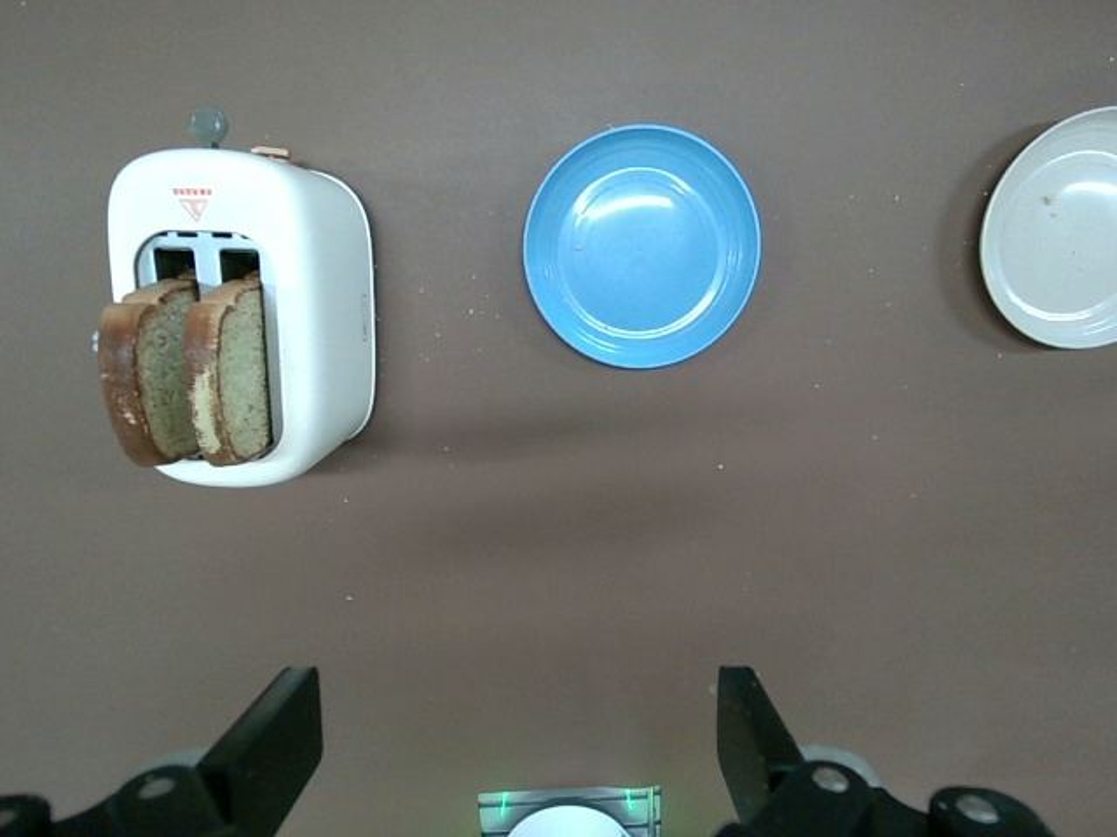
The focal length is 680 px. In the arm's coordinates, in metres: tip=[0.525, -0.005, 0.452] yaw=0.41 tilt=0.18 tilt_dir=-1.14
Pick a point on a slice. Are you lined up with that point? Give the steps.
Slice: at (145, 323)
Going straight down, the gripper lands at: (549, 361)
Offset right in the picture: about -0.222 m
Offset up in the picture: about 0.065 m
Picture right, in the arm's axes = (cos(yaw), sin(yaw)) = (cos(0.41), sin(0.41)) = (0.917, 0.399)
Picture up, in the arm's axes = (-sin(yaw), cos(yaw)) = (-0.399, 0.917)
Move = offset right * picture right + offset up * picture up = -0.222 * (0.917, 0.399) + 0.065 * (-0.399, 0.917) = (-0.230, -0.029) m
New position = tip + move = (0.525, -0.005) + (-0.230, -0.029) = (0.295, -0.034) m
Length of the move = sqrt((-0.230)^2 + (-0.029)^2) = 0.232 m
Lined up (within 0.02 m)? 0.232 >= 0.02, so no
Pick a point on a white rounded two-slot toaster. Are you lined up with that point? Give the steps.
White rounded two-slot toaster: at (219, 213)
Going straight down, the gripper lands at: (549, 361)
Offset right in the picture: about -0.201 m
Offset up in the picture: about 0.127 m
Picture right, in the arm's axes = (cos(yaw), sin(yaw)) = (cos(0.41), sin(0.41)) = (0.917, 0.399)
Picture up, in the arm's axes = (-sin(yaw), cos(yaw)) = (-0.399, 0.917)
Move = offset right * picture right + offset up * picture up = -0.201 * (0.917, 0.399) + 0.127 * (-0.399, 0.917) = (-0.235, 0.036) m
New position = tip + move = (0.525, -0.005) + (-0.235, 0.036) = (0.290, 0.031) m
Length of the move = sqrt((-0.235)^2 + 0.036^2) = 0.238 m
Lined up (within 0.02 m)? 0.238 >= 0.02, so no
